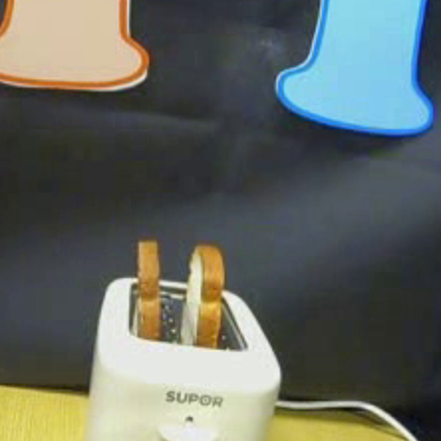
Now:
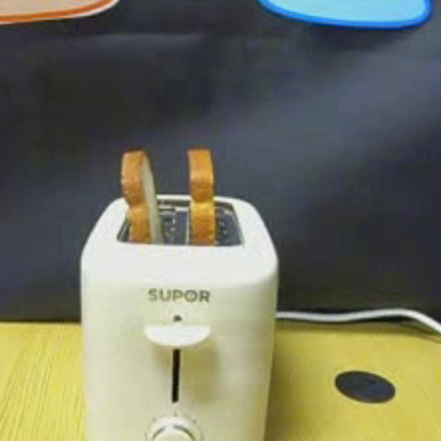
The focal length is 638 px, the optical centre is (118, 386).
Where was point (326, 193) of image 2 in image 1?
[309, 292]
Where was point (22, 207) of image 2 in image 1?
[13, 270]
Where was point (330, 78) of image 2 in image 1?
[329, 179]
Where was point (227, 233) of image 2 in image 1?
[232, 335]
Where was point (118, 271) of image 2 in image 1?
[135, 367]
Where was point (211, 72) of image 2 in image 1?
[219, 160]
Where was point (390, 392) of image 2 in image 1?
out of view
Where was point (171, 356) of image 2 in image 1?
out of view
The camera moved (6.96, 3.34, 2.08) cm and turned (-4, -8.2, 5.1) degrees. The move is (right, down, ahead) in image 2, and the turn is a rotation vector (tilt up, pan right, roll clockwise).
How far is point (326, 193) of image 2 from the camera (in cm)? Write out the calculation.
Match in image 1: (309, 292)
Lens distortion: too large to triangulate
Estimated depth ≈ 57.8 cm
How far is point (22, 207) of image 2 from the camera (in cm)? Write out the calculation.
Match in image 1: (13, 270)
Lens distortion: too large to triangulate
Estimated depth ≈ 63.7 cm
